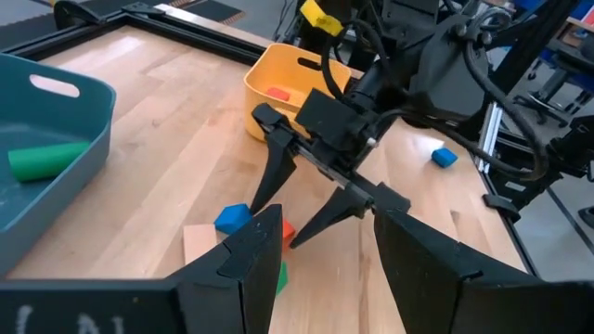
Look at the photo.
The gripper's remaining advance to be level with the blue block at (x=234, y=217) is 163 millimeters.
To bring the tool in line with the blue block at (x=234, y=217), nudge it left.
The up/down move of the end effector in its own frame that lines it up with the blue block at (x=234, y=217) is 89 millimeters down.
